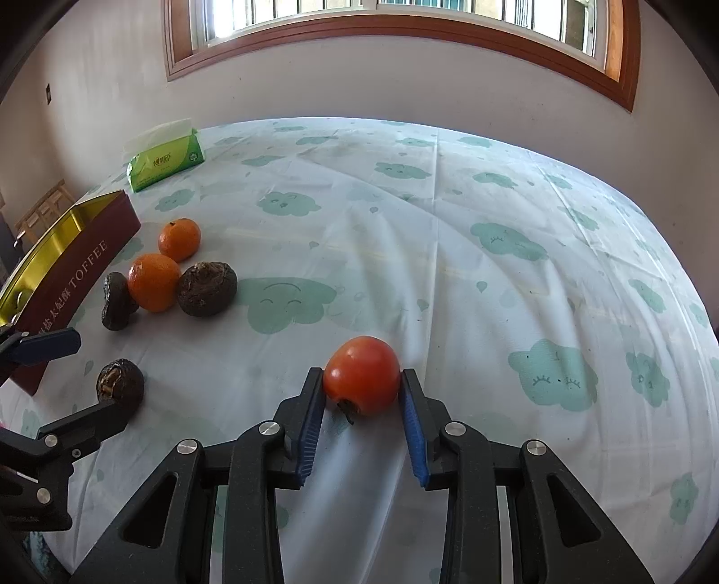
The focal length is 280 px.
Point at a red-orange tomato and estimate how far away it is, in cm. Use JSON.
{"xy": [363, 372], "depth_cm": 10.3}
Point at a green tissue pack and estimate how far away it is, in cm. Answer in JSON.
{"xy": [161, 157], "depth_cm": 29.9}
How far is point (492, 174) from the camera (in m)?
0.30
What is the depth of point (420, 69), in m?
0.50
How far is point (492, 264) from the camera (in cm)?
18.2
